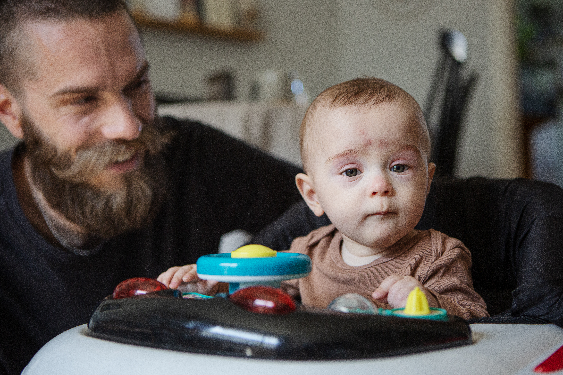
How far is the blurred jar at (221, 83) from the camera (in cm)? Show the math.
Edges: (219, 66), (219, 100)
Real span ≈ 19.1 cm
Apparent span = 100 - 66 = 34 px
Focal length ≈ 480 px
Depth = focal length × real span / apparent span = 480 × 19.1 / 34 = 269.6 cm
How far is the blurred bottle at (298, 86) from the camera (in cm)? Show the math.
Edges: (291, 69), (304, 108)
Real span ≈ 24.0 cm
Apparent span = √((304 - 291)² + (108 - 69)²) = 41 px
Depth = focal length × real span / apparent span = 480 × 24.0 / 41 = 281.0 cm
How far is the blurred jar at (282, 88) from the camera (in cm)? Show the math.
Edges: (251, 82), (309, 92)
Real span ≈ 33.1 cm
Apparent span = √((309 - 251)² + (92 - 82)²) = 59 px
Depth = focal length × real span / apparent span = 480 × 33.1 / 59 = 269.3 cm
